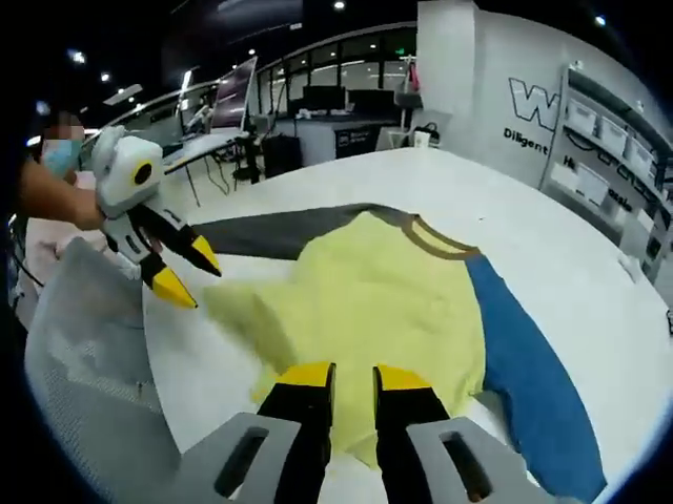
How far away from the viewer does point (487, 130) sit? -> about 1.772 m
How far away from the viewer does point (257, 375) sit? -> about 0.177 m
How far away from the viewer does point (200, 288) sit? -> about 0.254 m
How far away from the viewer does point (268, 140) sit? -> about 2.188 m
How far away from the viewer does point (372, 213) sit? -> about 0.379 m
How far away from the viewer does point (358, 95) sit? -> about 2.799 m
